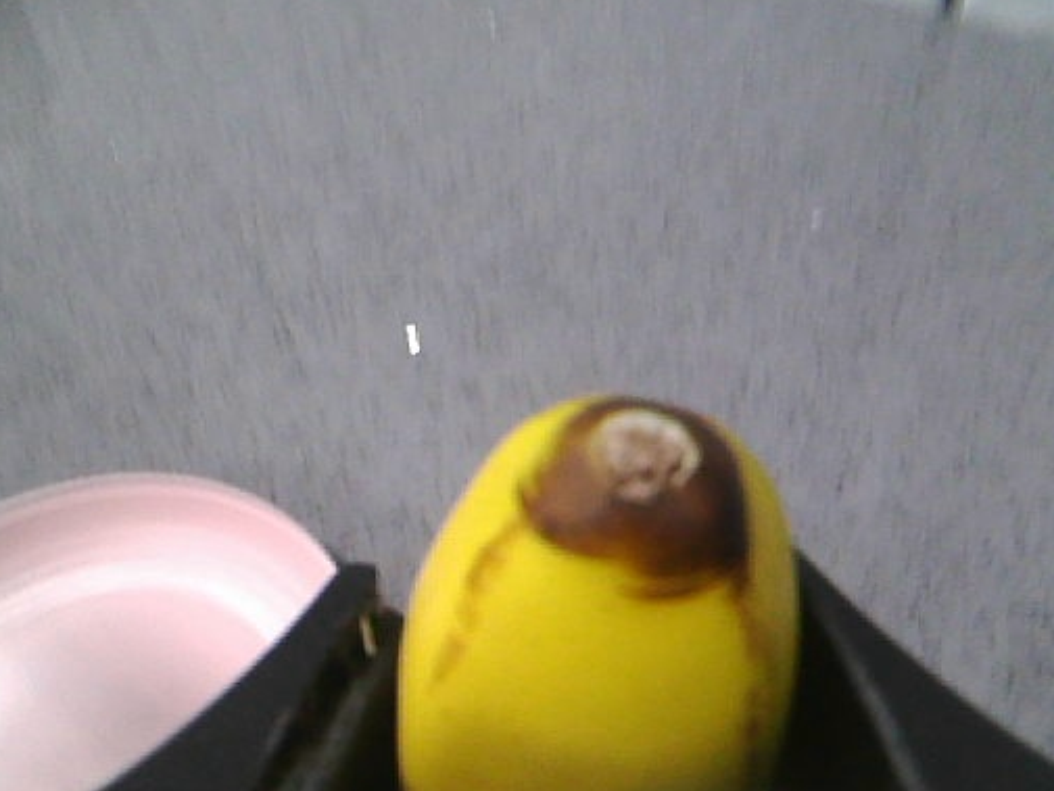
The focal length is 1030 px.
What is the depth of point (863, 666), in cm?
8.6
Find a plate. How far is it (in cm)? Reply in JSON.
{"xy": [72, 618], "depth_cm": 34.6}
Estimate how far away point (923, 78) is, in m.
0.518
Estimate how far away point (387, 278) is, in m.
0.450
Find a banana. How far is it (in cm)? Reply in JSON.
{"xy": [602, 650], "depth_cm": 8.2}
